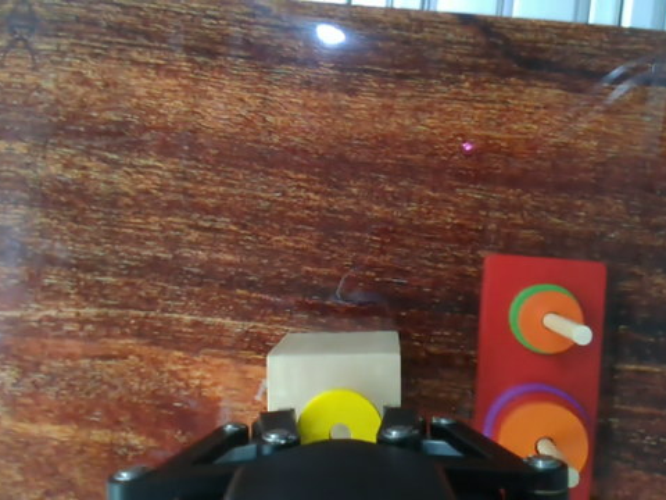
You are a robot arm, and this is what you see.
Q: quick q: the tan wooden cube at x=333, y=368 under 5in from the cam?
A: Nope
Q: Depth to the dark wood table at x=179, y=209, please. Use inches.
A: About 13.4in
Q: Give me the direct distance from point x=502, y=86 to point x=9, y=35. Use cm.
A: About 26.7cm
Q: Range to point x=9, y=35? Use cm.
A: About 34.4cm
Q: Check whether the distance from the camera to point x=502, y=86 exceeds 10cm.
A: Yep
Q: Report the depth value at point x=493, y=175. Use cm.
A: About 32.9cm
